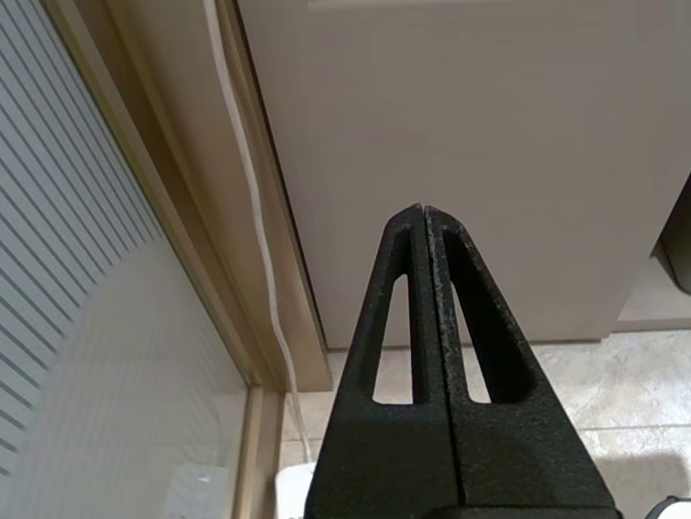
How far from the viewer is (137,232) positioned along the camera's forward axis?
0.453 metres

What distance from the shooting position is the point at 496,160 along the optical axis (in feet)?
1.879

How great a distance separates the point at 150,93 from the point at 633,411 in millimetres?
731

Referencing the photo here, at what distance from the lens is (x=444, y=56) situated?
47.8cm

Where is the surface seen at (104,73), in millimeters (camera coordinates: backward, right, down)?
(-379, -153, -117)

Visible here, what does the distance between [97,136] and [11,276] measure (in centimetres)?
12.1

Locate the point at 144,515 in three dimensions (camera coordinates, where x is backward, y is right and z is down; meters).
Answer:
(-0.462, -0.154, 0.196)

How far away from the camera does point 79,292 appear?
376mm

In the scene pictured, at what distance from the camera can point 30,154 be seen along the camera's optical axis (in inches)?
12.89

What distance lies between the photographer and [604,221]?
25.38 inches

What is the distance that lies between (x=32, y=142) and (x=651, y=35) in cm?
44.6

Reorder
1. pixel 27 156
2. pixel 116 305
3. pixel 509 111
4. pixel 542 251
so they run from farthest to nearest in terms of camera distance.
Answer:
pixel 542 251, pixel 509 111, pixel 116 305, pixel 27 156

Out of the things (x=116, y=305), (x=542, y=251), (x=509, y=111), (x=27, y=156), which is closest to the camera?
(x=27, y=156)

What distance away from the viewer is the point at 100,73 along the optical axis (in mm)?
378

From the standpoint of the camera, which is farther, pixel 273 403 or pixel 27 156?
pixel 273 403

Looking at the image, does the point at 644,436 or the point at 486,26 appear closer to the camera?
the point at 486,26

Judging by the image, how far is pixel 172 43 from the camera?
1.350 feet

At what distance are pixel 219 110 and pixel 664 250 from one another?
0.744 m

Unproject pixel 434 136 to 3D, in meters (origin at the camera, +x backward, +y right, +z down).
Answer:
(-0.550, 0.081, -0.114)

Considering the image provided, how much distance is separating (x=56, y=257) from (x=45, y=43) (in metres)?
0.121

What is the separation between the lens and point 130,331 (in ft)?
1.456

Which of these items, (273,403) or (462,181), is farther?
(273,403)

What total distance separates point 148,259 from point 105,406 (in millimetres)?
118
